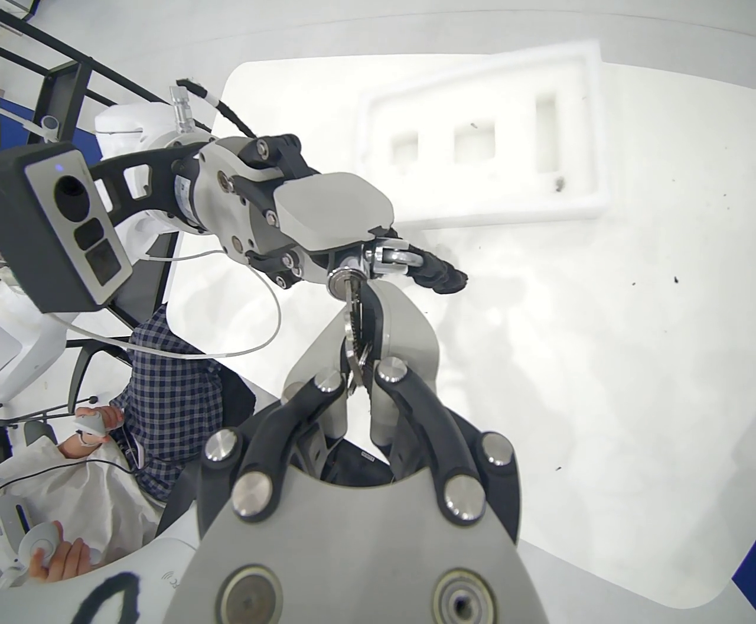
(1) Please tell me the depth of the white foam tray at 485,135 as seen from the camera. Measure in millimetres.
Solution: 351 millimetres
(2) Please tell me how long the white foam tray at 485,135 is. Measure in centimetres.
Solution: 30.9 centimetres
